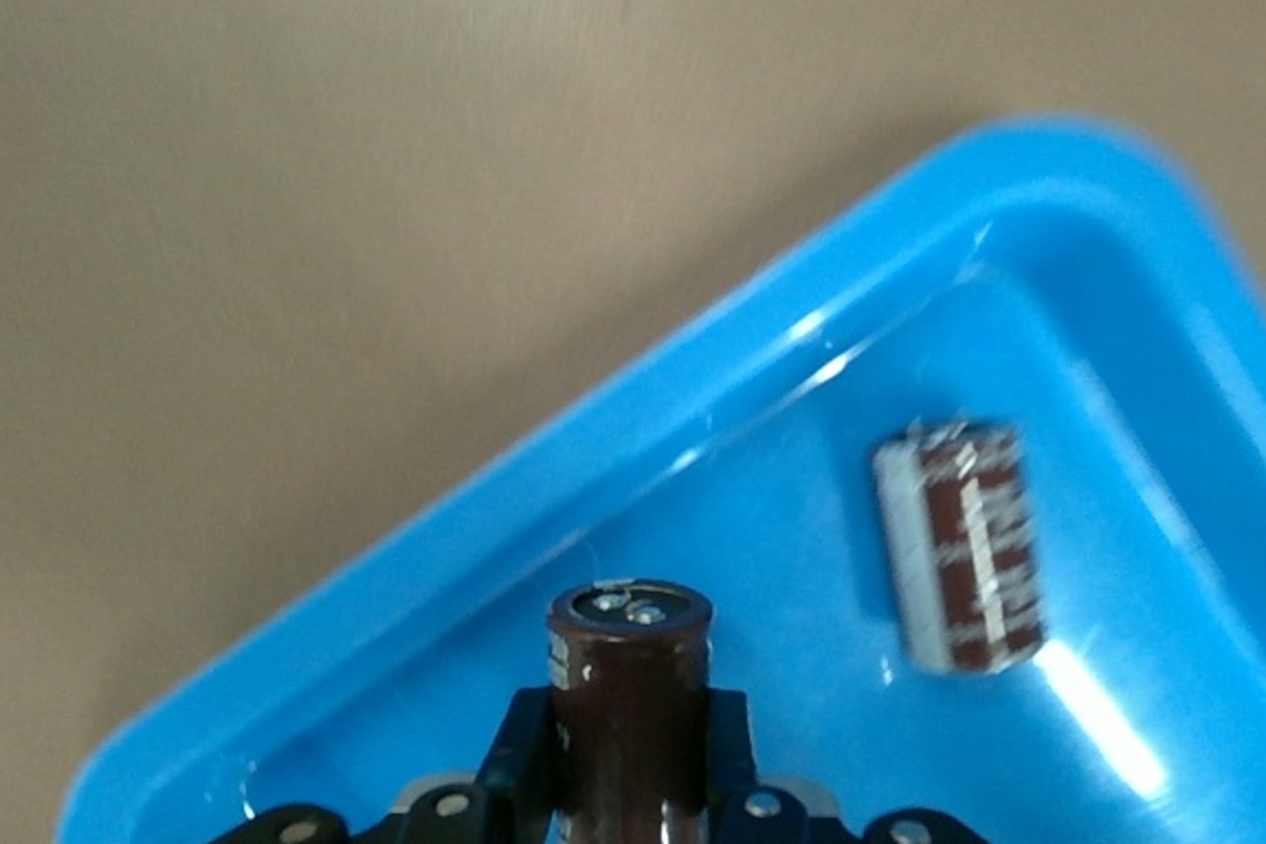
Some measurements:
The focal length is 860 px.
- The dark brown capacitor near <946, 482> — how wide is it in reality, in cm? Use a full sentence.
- The breadth of the dark brown capacitor near <946, 482> is about 2.6 centimetres.
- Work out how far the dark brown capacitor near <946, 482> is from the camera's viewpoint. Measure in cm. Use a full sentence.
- Along the camera's viewing axis, the dark brown capacitor near <946, 482> is 16.1 centimetres out.
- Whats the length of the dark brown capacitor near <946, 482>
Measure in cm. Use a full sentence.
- From one end to the other, the dark brown capacitor near <946, 482> is roughly 4.8 centimetres.
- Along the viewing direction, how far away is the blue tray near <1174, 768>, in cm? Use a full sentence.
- The range from the camera to the blue tray near <1174, 768> is 19.8 centimetres.
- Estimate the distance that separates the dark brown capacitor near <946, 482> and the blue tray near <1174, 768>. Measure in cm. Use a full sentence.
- The estimated distance from the blue tray near <1174, 768> to the dark brown capacitor near <946, 482> is 10.2 centimetres.
